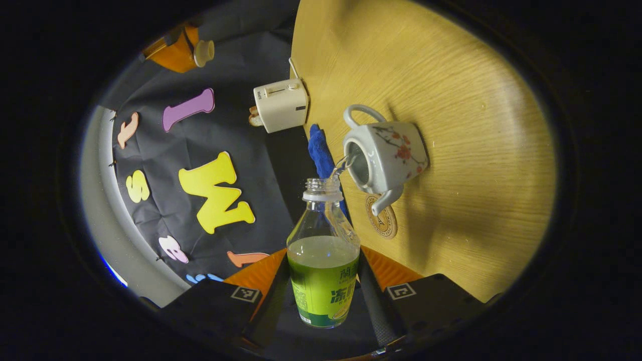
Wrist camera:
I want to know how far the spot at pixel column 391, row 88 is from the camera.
It's about 4.7 inches away.
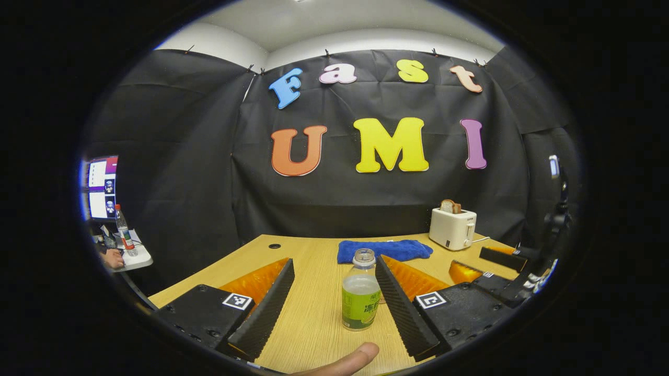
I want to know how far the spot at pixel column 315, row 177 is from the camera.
It's about 28.1 inches away.
